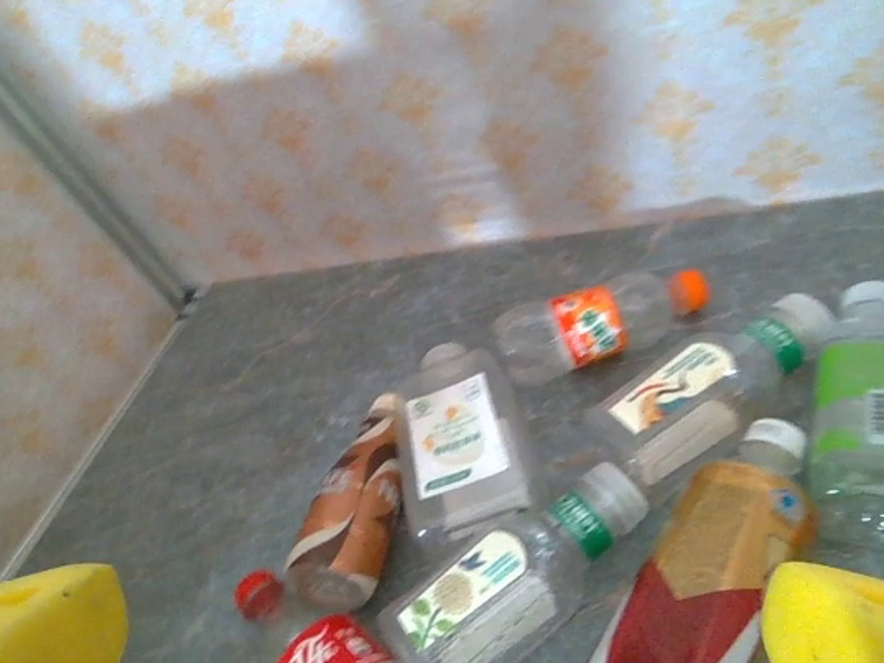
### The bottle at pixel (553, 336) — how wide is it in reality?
Somewhere near 4.9 cm.

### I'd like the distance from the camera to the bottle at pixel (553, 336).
I'd estimate 46.0 cm.

